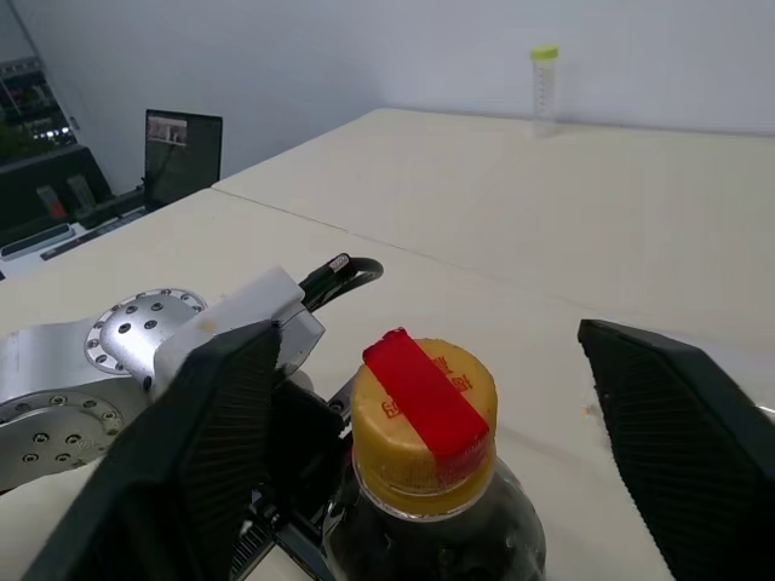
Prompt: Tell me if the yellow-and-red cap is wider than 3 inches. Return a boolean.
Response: False

